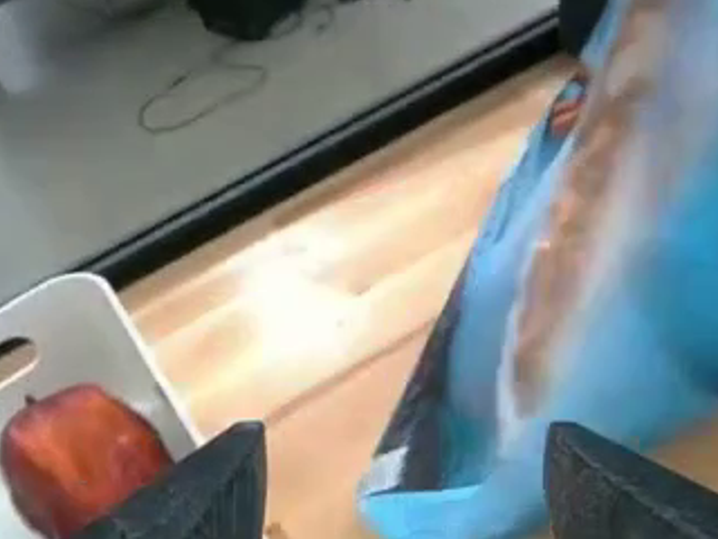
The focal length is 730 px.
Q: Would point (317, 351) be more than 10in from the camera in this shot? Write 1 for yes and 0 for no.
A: 1
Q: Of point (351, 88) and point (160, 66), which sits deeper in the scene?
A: point (160, 66)
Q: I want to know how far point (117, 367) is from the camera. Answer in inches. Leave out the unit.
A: 12.3
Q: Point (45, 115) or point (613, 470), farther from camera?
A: point (45, 115)
